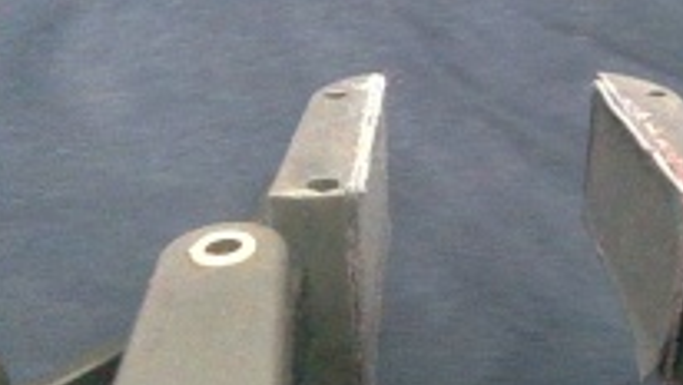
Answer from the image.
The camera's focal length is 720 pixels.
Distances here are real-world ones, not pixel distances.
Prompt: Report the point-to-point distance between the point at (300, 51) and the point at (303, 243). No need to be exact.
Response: About 0.13 m.

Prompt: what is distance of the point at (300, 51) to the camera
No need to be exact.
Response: About 0.20 m.

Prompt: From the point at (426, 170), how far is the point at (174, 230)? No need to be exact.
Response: About 0.06 m.

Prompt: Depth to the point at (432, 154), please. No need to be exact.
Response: About 0.18 m.

